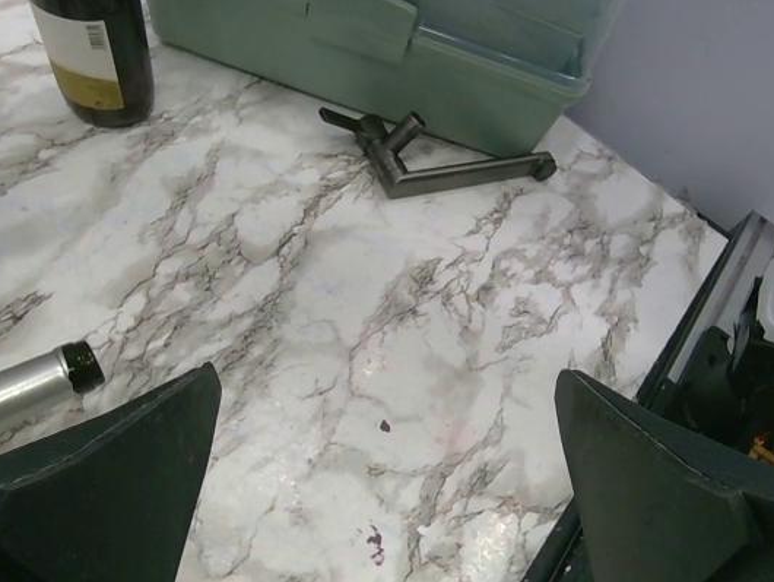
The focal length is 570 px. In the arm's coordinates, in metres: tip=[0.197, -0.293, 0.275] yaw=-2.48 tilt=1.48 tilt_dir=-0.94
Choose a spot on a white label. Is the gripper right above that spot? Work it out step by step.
White label: at (78, 46)
Where the gripper would land: (289, 568)
Error right in the image ≈ -0.206 m
Error up in the image ≈ 0.335 m
Image right, in the arm's axes = (cos(yaw), sin(yaw)) = (cos(-2.48), sin(-2.48)) = (-0.789, -0.614)
Image up, in the arm's axes = (-sin(yaw), cos(yaw)) = (0.614, -0.789)
Move = error right × image right + error up × image up = -0.206 × (-0.789, -0.614) + 0.335 × (0.614, -0.789) = (0.368, -0.138) m
New position = tip + move = (0.197, -0.293) + (0.368, -0.138) = (0.565, -0.431) m
Distance to move = √(0.368² + (-0.138)²) = 0.393 m
Lined up (within 0.02 m)? 0.393 ≥ 0.02, so no
